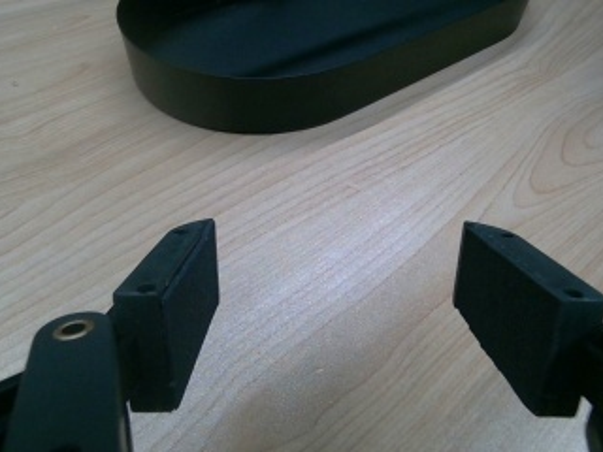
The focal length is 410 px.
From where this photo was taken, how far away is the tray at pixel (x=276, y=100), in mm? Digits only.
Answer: 190
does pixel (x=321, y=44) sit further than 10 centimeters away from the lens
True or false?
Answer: true
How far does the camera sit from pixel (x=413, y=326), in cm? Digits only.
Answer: 14.2
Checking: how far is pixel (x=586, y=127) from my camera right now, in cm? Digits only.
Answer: 21.6
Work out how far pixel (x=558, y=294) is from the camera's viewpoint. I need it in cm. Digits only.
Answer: 6.7
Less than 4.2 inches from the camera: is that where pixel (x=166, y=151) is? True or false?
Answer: false
